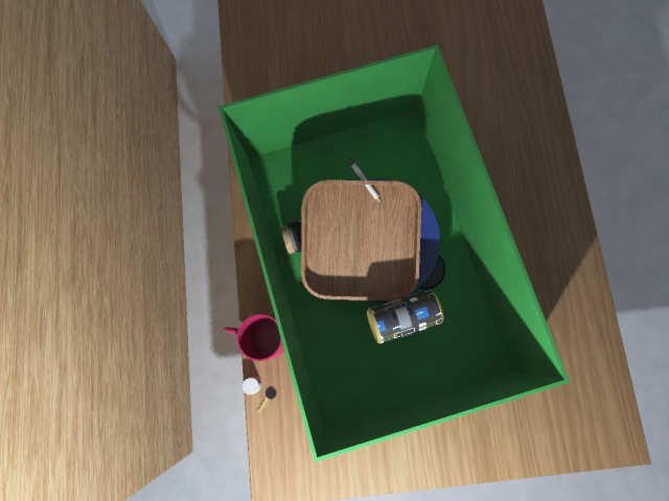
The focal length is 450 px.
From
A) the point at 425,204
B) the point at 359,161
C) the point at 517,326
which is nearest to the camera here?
the point at 517,326

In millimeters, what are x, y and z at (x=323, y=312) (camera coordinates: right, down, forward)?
(-22, 127, 927)

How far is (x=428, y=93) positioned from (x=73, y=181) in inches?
30.37

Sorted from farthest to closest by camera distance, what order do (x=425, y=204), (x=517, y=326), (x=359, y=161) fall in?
(x=359, y=161) → (x=425, y=204) → (x=517, y=326)

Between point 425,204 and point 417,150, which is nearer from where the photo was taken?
point 425,204

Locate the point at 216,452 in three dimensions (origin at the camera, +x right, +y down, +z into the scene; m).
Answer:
(-0.392, 0.674, 1.513)

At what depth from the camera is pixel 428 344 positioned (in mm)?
909

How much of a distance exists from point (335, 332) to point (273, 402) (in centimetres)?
18.3

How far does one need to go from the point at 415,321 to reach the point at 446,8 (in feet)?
2.490

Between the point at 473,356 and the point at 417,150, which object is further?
the point at 417,150

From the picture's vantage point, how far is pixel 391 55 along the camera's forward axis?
104.4cm

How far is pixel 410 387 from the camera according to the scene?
0.894 meters

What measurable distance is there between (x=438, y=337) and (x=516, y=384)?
19.0 cm

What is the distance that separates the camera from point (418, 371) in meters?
0.900

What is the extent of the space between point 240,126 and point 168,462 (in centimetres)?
100.6

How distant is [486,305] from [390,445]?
336 millimetres

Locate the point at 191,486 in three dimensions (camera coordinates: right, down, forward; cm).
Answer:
(-47.0, 77.9, 149.3)

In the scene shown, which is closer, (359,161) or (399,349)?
(399,349)

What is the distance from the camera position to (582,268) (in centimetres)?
93.7

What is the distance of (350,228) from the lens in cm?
85.4

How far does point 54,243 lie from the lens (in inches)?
34.99

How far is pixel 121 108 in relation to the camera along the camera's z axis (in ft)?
4.140

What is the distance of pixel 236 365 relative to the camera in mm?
1568
